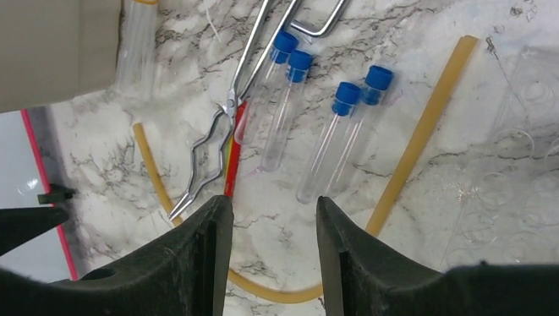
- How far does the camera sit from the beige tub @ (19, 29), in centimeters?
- It's 25 cm away.
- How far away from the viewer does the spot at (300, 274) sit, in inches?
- The spot at (300, 274) sits about 11 in away.
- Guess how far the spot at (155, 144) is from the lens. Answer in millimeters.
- That's 339 mm.
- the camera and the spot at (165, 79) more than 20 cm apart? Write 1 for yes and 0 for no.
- 1
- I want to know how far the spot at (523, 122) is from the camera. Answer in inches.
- It's about 6 in away.
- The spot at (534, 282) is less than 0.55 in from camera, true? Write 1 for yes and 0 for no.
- 0
